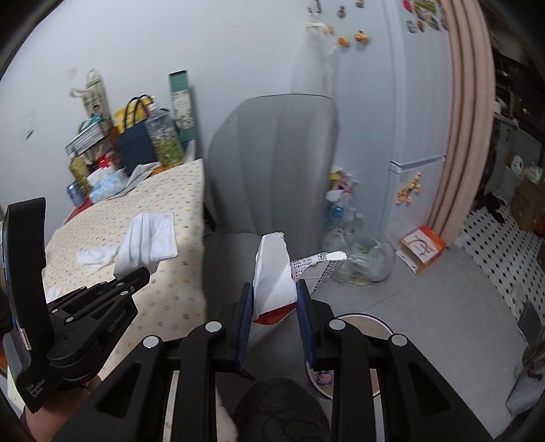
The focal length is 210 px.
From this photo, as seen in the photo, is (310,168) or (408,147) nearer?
(310,168)

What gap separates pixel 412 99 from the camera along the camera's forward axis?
0.525 m

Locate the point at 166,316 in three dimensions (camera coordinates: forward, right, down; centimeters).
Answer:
(21.9, -13.1, 10.3)

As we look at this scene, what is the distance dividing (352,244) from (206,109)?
987mm

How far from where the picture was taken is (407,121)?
58.2 centimetres

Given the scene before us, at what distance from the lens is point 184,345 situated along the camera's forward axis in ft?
0.209

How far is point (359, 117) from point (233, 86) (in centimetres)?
62.5

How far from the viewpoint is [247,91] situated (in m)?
0.870

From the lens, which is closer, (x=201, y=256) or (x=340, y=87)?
(x=201, y=256)

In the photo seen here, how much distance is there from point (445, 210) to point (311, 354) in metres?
1.312

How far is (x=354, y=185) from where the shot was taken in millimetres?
1072

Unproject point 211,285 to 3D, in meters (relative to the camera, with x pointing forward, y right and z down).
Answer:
(0.608, -0.187, 0.162)

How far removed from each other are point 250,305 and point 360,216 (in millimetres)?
1108

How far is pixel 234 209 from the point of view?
28.43 inches

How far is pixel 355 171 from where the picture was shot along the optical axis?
1019mm

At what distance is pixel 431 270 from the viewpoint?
3.118 feet
